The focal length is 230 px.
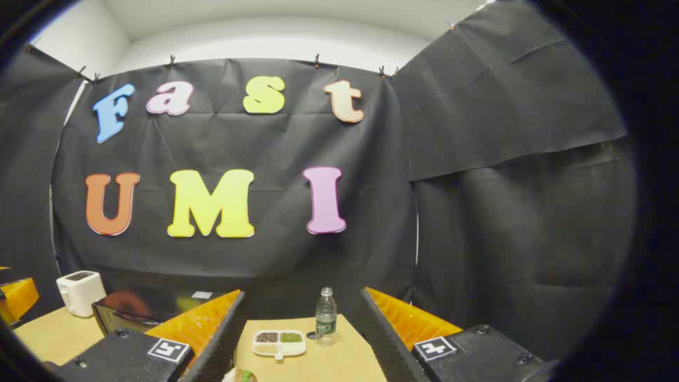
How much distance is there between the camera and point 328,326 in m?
0.54

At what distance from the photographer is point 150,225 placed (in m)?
0.65

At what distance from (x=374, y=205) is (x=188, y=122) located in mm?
922

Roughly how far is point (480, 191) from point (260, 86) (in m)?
1.06

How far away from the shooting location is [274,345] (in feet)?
1.64

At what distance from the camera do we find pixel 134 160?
63.8 cm

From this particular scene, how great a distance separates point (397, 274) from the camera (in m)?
0.96

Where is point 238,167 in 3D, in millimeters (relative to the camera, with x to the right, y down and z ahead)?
(-405, -112, 854)

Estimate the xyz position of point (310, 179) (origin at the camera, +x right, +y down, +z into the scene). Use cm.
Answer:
(-11.7, -5.6, 92.6)

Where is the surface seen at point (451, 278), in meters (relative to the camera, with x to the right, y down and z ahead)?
(0.455, 0.369, 0.747)

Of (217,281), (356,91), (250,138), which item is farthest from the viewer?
(356,91)

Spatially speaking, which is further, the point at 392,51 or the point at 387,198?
the point at 392,51

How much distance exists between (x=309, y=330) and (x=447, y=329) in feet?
2.40

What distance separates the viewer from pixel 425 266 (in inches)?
35.60

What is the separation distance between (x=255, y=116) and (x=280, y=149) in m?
0.22

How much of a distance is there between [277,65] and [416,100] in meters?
0.73

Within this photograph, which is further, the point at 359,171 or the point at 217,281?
the point at 359,171

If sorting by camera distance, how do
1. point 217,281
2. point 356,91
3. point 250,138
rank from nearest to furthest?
point 217,281, point 250,138, point 356,91

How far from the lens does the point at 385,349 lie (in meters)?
0.08

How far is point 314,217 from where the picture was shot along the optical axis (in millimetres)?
895

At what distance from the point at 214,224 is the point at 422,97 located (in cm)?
111.2

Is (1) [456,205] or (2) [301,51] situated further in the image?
(2) [301,51]

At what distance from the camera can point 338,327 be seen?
66.4 cm
